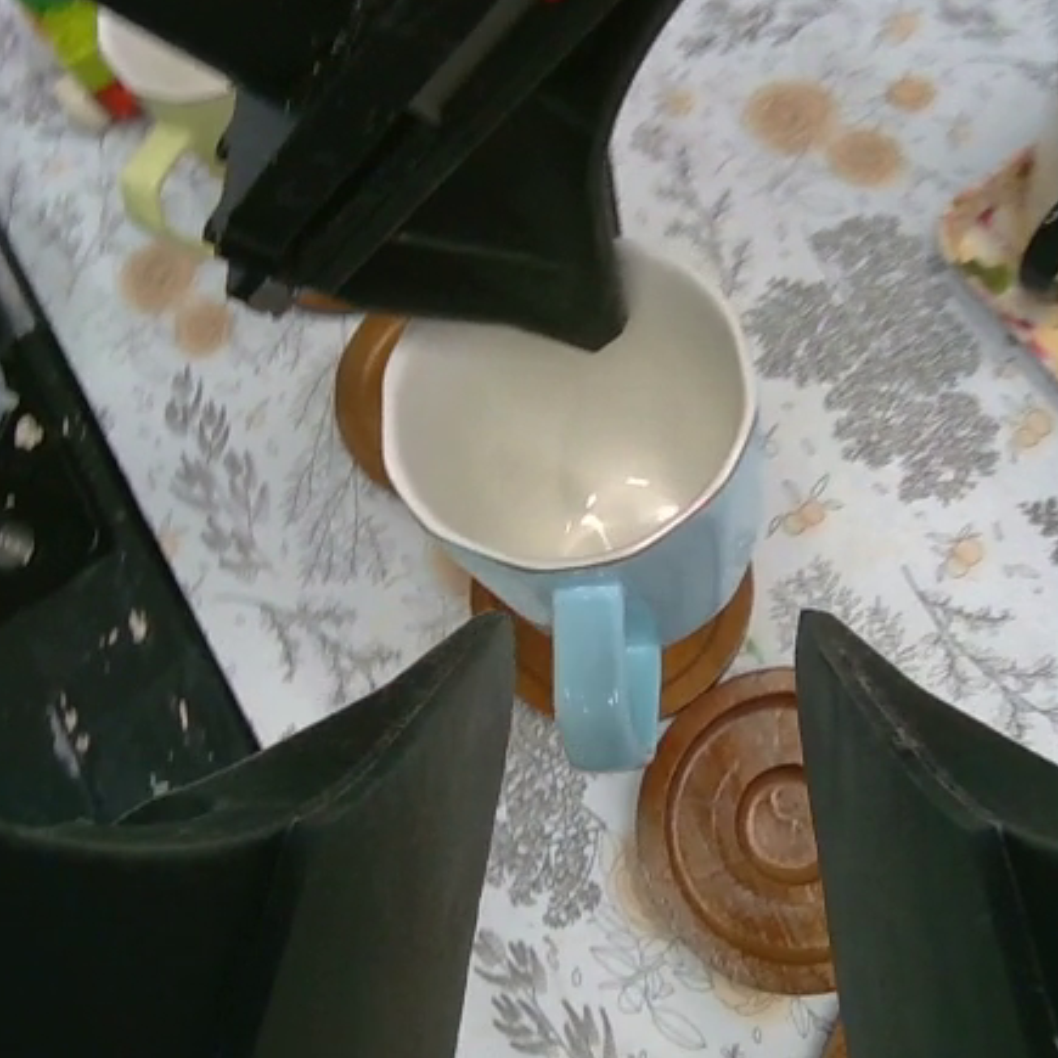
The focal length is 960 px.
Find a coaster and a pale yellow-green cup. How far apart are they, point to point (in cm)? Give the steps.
Coaster: pixel (723, 825), depth ~ 33.8 cm
Pale yellow-green cup: pixel (188, 98), depth ~ 32.2 cm
Difference across the image ~ 31.2 cm
Depth difference = 33.8 - 32.2 = 1.6 cm
Straight-line distance = sqrt(difference across the image**2 + depth difference**2) = sqrt(31.2**2 + 1.6**2) = 31.2 cm
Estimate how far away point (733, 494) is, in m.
0.207
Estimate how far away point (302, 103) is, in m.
0.144
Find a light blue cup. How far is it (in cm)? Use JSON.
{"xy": [589, 480], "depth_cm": 26.2}
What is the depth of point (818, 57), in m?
0.438
